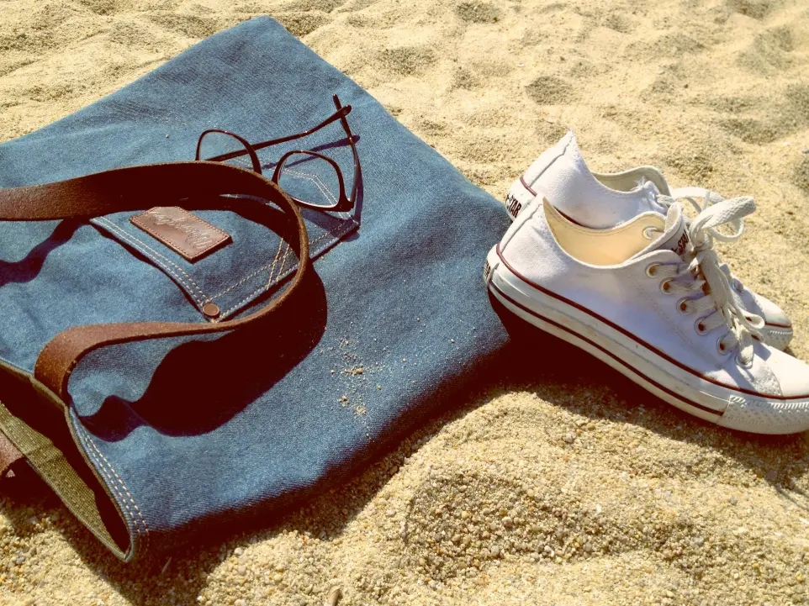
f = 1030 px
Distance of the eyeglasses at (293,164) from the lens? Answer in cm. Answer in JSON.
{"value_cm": 87.5}
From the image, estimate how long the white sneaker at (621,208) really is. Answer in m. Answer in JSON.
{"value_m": 0.249}
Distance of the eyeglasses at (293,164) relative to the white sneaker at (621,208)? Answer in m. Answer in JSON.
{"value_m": 0.277}
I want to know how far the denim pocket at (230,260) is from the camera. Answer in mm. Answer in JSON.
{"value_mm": 777}
